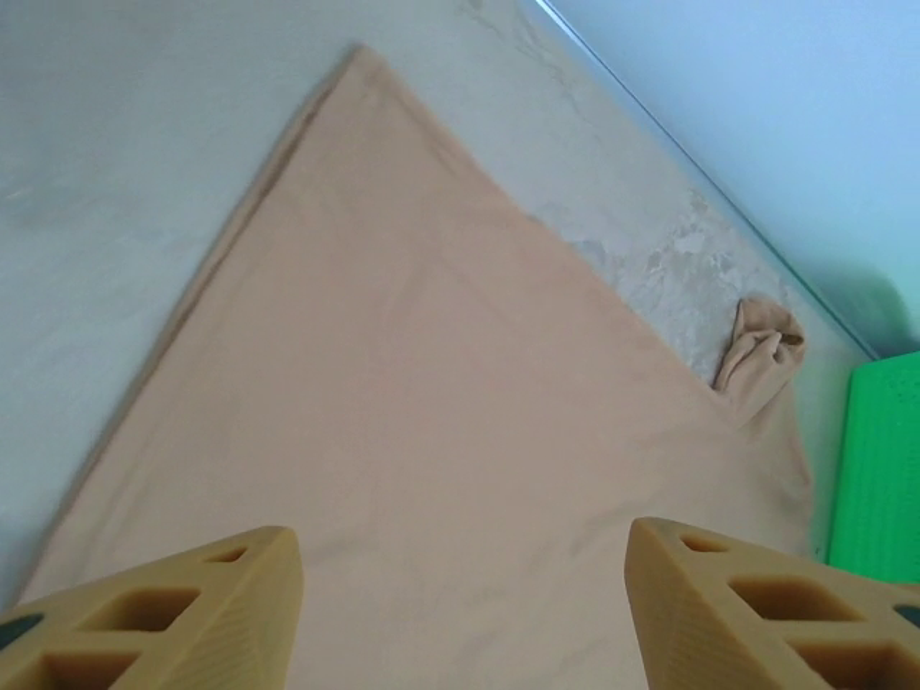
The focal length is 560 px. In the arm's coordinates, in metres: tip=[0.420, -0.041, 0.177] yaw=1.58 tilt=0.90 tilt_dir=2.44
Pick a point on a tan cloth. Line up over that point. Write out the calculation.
Tan cloth: pixel (397, 377)
Where the gripper would land: (199, 485)
Gap right in the image ≈ 0.088 m
Gap up in the image ≈ 0.048 m
Image right, in the arm's axes = (cos(yaw), sin(yaw)) = (cos(1.58), sin(1.58)) = (-0.009, 1.000)
Image up, in the arm's axes = (-sin(yaw), cos(yaw)) = (-1.000, -0.009)
Move = gap right × image right + gap up × image up = 0.088 × (-0.009, 1.000) + 0.048 × (-1.000, -0.009) = (-0.049, 0.088) m
Goal = tip + move = (0.420, -0.041) + (-0.049, 0.088) = (0.371, 0.047) m
Length of the move = √((-0.049)² + 0.088²) = 0.101 m
Lined up to begin with (within 0.02 m)? 0.101 ≥ 0.02, so no
